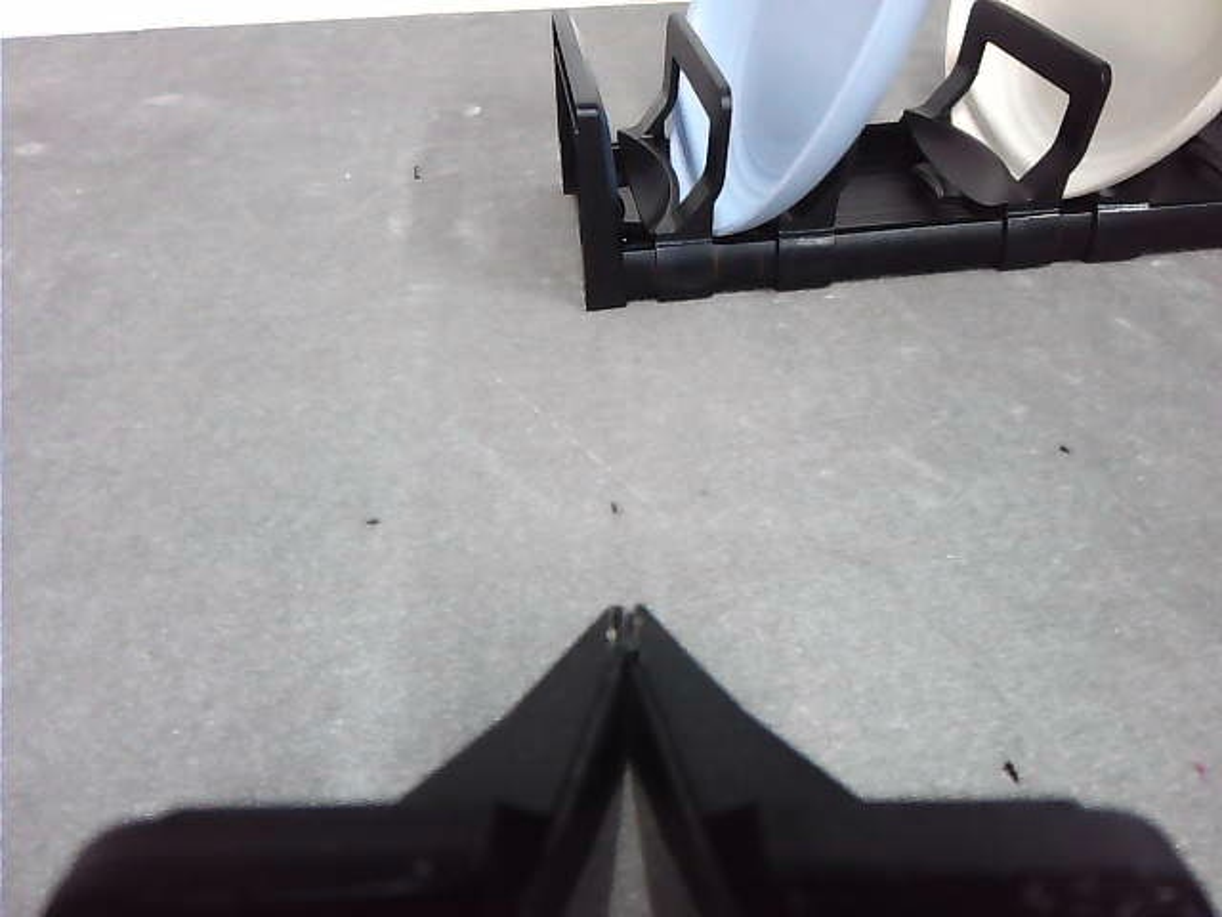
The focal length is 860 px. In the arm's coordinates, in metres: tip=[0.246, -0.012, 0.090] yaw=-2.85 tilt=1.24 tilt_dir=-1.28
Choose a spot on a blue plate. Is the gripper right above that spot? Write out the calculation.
Blue plate: at (802, 96)
Spot straight below the gripper: below the image
Error right in the image ~ 0.070 m
Error up in the image ~ 0.279 m
Image right, in the arm's axes = (cos(yaw), sin(yaw)) = (cos(-2.85), sin(-2.85)) = (-0.958, -0.287)
Image up, in the arm's axes = (-sin(yaw), cos(yaw)) = (0.287, -0.958)
Move = error right * image right + error up * image up = 0.070 * (-0.958, -0.287) + 0.279 * (0.287, -0.958) = (0.013, -0.287) m
Goal = tip + move = (0.246, -0.012) + (0.013, -0.287) = (0.259, -0.299) m
Length of the move = sqrt(0.013**2 + (-0.287)**2) = 0.287 m
Lined up (within 0.02 m)? 0.287 >= 0.02, so no
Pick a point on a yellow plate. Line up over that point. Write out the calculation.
Yellow plate: at (1146, 77)
Spot straight below the gripper: below the image
Error right in the image ~ 0.211 m
Error up in the image ~ 0.292 m
Image right, in the arm's axes = (cos(yaw), sin(yaw)) = (cos(-2.85), sin(-2.85)) = (-0.958, -0.287)
Image up, in the arm's axes = (-sin(yaw), cos(yaw)) = (0.287, -0.958)
Move = error right * image right + error up * image up = 0.211 * (-0.958, -0.287) + 0.292 * (0.287, -0.958) = (-0.118, -0.340) m
Goal = tip + move = (0.246, -0.012) + (-0.118, -0.340) = (0.128, -0.352) m
Length of the move = sqrt((-0.118)**2 + (-0.340)**2) = 0.360 m
Already lined up (within 0.02 m)? 0.360 >= 0.02, so no
